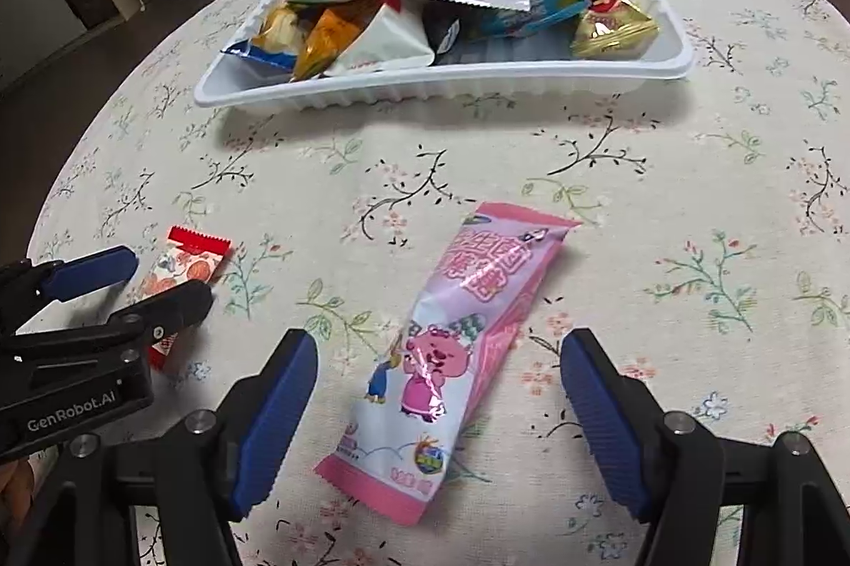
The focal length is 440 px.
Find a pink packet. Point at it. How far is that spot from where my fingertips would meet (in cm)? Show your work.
Where the fingertips would meet: pixel (439, 343), depth ≈ 12.9 cm
Pink packet: pixel (463, 340), depth ≈ 13.0 cm
Forward = object depth - fingertip depth = 13.0 - 12.9 = 0.1 cm
Right of the fingertips ≈ 0.7 cm
Down from the fingertips ≈ -0.1 cm
Distance = sqrt(forward^2 + right^2 + down^2) = sqrt(0.1^2 + 0.7^2 + (-0.1)^2) = 0.7 cm
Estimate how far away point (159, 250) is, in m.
0.207
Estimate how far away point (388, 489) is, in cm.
10.8
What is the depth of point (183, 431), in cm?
6.7
